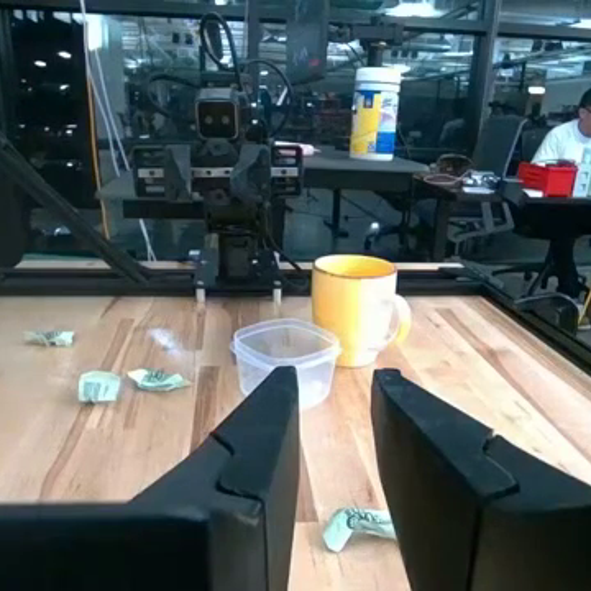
Suppose the fingertips of the gripper sit at the origin. Along the camera axes, x right, y down, z forward, where is the green-and-white packet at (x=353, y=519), in m?
(0.031, 0.123, 0.229)
I need the 3D location of the yellow mug in the camera's coordinate frame (x right, y down, z forward). What is it in m?
(0.066, 0.005, 0.520)
